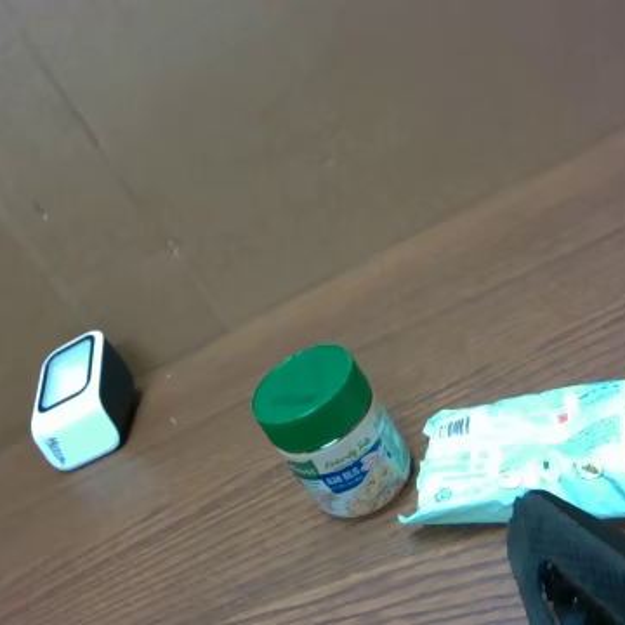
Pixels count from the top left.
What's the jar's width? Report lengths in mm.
roughly 60mm

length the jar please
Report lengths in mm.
roughly 101mm

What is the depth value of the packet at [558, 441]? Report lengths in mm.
roughly 269mm

